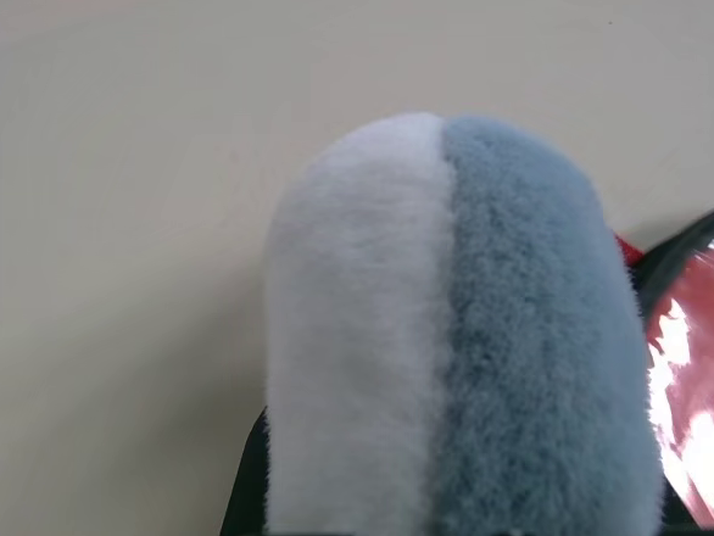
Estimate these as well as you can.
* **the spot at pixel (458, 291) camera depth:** 6.6 cm
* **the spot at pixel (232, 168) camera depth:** 20.2 cm
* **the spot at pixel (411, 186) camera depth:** 7.3 cm
